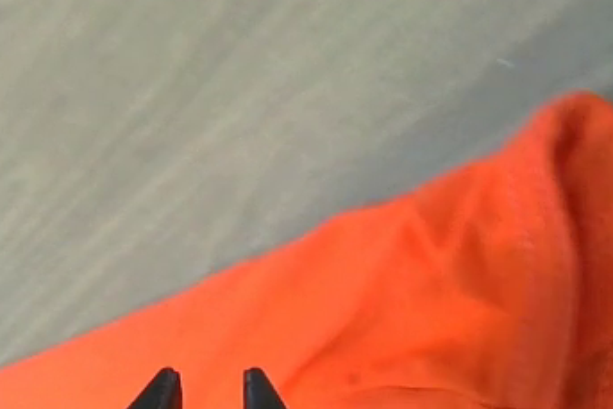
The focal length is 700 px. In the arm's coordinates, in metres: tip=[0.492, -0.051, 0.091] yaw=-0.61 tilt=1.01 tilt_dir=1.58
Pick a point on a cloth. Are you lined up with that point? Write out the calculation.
Cloth: pixel (540, 324)
Spot straight below the gripper: (383, 338)
Gap right in the image ~ 0.046 m
Gap up in the image ~ 0.009 m
Image right, in the arm's axes = (cos(yaw), sin(yaw)) = (cos(-0.61), sin(-0.61)) = (0.820, -0.573)
Image up, in the arm's axes = (-sin(yaw), cos(yaw)) = (0.573, 0.820)
Move = gap right * image right + gap up * image up = 0.046 * (0.820, -0.573) + 0.009 * (0.573, 0.820) = (0.043, -0.019) m
Goal = tip + move = (0.492, -0.051) + (0.043, -0.019) = (0.535, -0.070) m
Length of the move = sqrt(0.043**2 + (-0.019)**2) = 0.047 m
Lined up (within 0.02 m)? 0.047 >= 0.02, so no
